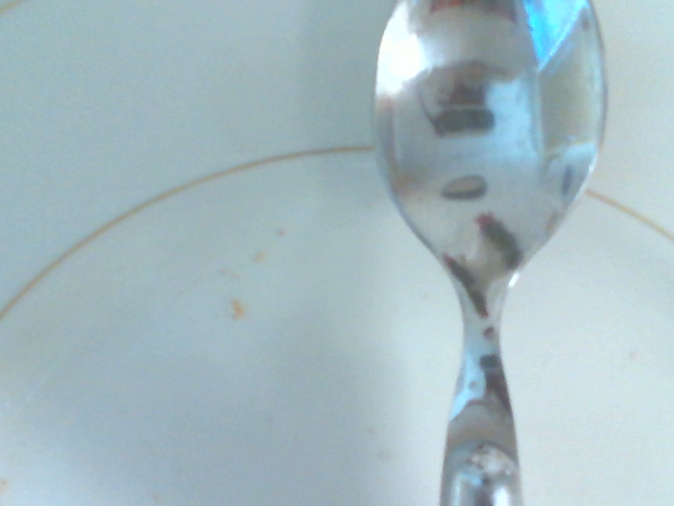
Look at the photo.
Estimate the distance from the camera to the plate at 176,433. About 15.6 centimeters
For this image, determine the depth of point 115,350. About 15.6 centimeters
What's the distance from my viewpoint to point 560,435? About 16.3 centimeters
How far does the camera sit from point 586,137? About 14.5 centimeters
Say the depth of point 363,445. About 15.9 centimeters
